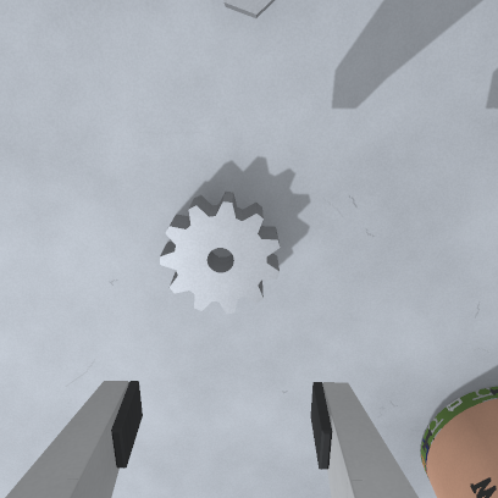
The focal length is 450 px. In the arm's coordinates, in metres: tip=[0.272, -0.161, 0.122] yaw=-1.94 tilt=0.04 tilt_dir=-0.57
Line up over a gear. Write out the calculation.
Gear: at (216, 269)
Where the gripper would land: (234, 286)
Error right in the picture ~ -0.007 m
Error up in the picture ~ 0.006 m
Picture right, in the arm's axes = (cos(yaw), sin(yaw)) = (cos(-1.94), sin(-1.94)) = (-0.361, -0.933)
Picture up, in the arm's axes = (-sin(yaw), cos(yaw)) = (0.933, -0.361)
Move = error right * picture right + error up * picture up = -0.007 * (-0.361, -0.933) + 0.006 * (0.933, -0.361) = (0.008, 0.004) m
Target = tip + move = (0.272, -0.161) + (0.008, 0.004) = (0.280, -0.157) m
Distance to move = sqrt(0.008**2 + 0.004**2) = 0.009 m
Lined up already (within 0.02 m)? 0.009 < 0.02, so yes
